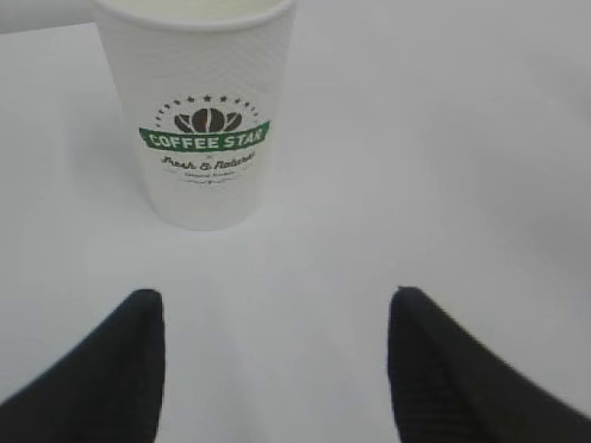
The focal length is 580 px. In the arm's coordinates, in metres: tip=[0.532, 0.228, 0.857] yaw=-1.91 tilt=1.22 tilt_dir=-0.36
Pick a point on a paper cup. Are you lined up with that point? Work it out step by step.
Paper cup: pixel (196, 1)
Where the gripper would land if lowered vertically: below the image
Error right in the image ≈ -0.035 m
Error up in the image ≈ 0.185 m
Image right, in the arm's axes = (cos(yaw), sin(yaw)) = (cos(-1.91), sin(-1.91)) = (-0.333, -0.943)
Image up, in the arm's axes = (-sin(yaw), cos(yaw)) = (0.943, -0.333)
Move = error right × image right + error up × image up = -0.035 × (-0.333, -0.943) + 0.185 × (0.943, -0.333) = (0.186, -0.029) m
Goal = tip + move = (0.532, 0.228) + (0.186, -0.029) = (0.718, 0.199) m
Distance to move = √(0.186² + (-0.029)²) = 0.188 m
Lined up (within 0.02 m)? 0.188 ≥ 0.02, so no
